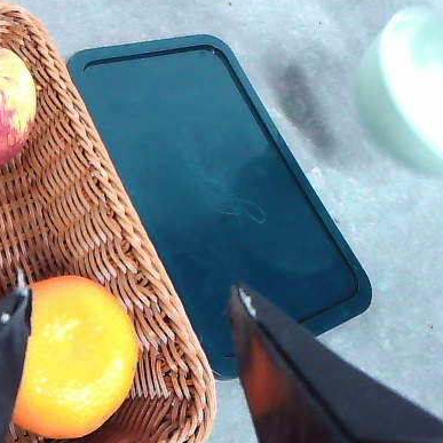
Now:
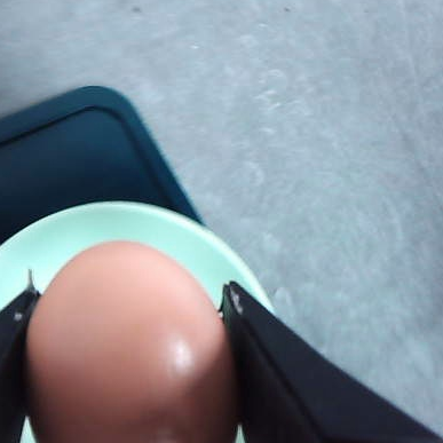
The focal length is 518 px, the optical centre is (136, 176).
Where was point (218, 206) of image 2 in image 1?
[279, 116]
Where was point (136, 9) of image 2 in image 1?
[230, 3]
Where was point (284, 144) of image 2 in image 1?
[318, 93]
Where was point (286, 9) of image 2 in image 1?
[320, 22]
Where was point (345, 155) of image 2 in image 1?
[355, 107]
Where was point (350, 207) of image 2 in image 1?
[358, 136]
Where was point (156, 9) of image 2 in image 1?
[242, 6]
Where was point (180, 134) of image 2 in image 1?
[256, 74]
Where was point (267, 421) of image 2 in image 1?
on the gripper
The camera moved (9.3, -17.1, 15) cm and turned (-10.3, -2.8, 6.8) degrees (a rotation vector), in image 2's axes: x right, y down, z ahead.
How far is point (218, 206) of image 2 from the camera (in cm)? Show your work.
In image 1: (279, 116)
Lens distortion: small
Without the rotation = (279, 116) rotated by (10.3, 2.8, -6.8) degrees = (299, -2)
Shift in y = -2 - 206 = -208 px
Pixels from centre = -2 - 176 = -178 px
Depth = (focal length * move down - pixels from centre * move ahead) / shift = (518 * (-17.1) - (-178) * 15) / (-208) = (-8857.8 - (-2670)) / (-208) = -6187.8 / (-208) = 29.7 cm
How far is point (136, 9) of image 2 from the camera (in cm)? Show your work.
In image 1: (230, 3)
Lens distortion: small
Without the rotation = (230, 3) rotated by (10.3, 2.8, -6.8) degrees = (236, -123)
Shift in y = -123 - 9 = -132 px
Pixels from centre = -123 - 176 = -299 px
Depth = (focal length * move down - pixels from centre * move ahead) / shift = (518 * (-17.1) - (-299) * 15) / (-132) = (-8857.8 - (-4485)) / (-132) = -4372.8 / (-132) = 33.1 cm
